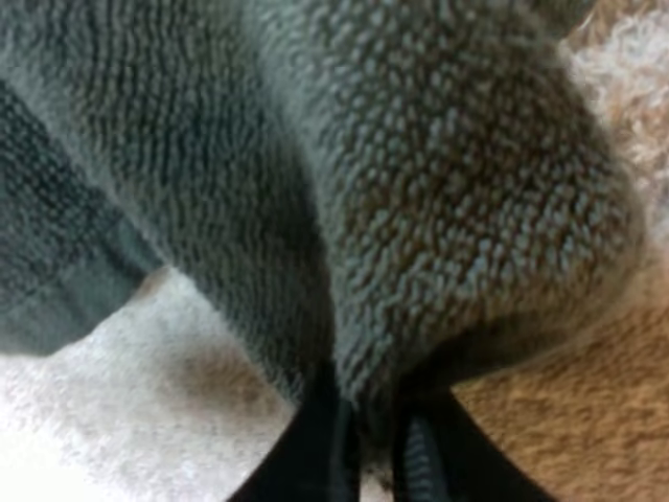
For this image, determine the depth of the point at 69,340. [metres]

Looking through the camera, the point at 69,340 is about 0.152 m away.

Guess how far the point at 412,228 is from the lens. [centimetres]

The distance between the lens and the point at 412,228 is 10.2 cm.

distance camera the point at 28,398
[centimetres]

From where the picture was taken, the point at 28,398 is about 15.7 cm away.

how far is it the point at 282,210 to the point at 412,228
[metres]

Going straight from the point at 282,210 to the point at 412,228 covers 0.033 m.

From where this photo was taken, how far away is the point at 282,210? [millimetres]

The distance between the lens and the point at 282,210 is 125 mm.

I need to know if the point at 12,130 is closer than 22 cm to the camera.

yes

